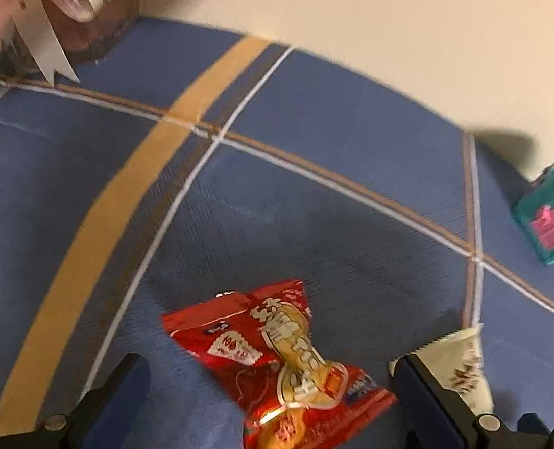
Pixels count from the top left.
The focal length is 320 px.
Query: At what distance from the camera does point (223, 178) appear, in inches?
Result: 7.3
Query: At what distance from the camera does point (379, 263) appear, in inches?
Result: 7.0
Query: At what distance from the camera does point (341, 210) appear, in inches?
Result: 7.5
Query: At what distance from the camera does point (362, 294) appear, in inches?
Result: 6.6
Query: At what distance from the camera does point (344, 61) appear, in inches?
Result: 10.9
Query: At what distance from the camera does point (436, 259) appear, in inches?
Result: 7.4
